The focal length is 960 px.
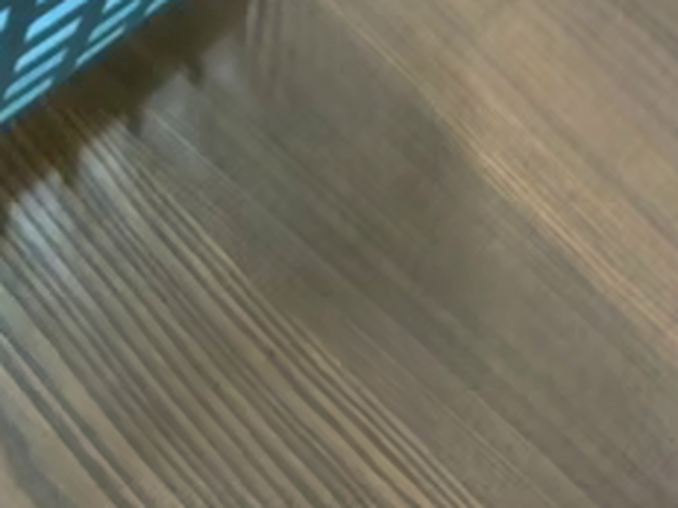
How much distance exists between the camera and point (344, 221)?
1.358 ft

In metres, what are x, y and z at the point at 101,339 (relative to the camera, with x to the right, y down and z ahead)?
(-0.092, 0.033, 0.359)

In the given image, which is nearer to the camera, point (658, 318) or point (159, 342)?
point (159, 342)

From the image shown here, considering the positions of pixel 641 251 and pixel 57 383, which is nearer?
pixel 57 383

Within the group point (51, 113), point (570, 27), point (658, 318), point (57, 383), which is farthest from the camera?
point (570, 27)

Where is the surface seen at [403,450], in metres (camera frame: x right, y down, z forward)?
(0.025, 0.080, 0.390)

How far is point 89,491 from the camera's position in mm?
340

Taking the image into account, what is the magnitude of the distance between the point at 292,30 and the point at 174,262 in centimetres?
12.7

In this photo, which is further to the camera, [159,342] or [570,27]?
[570,27]

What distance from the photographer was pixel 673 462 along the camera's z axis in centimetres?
43.5

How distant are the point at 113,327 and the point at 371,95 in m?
0.163

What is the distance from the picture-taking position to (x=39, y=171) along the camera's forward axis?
37.1 centimetres

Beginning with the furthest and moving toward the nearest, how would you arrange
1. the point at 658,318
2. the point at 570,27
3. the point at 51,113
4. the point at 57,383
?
the point at 570,27 > the point at 658,318 > the point at 51,113 > the point at 57,383

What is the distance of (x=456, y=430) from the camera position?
402mm

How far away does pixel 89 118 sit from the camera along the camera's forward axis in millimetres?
386

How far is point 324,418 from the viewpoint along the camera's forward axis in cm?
38.2

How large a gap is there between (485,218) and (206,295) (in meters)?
0.137

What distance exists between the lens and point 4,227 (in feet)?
1.177

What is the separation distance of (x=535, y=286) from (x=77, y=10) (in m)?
0.243

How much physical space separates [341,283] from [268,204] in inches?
1.79

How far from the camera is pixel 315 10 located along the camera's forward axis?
444 mm

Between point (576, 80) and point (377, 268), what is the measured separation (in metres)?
0.156

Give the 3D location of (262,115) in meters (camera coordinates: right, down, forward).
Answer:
(-0.034, -0.060, 0.416)
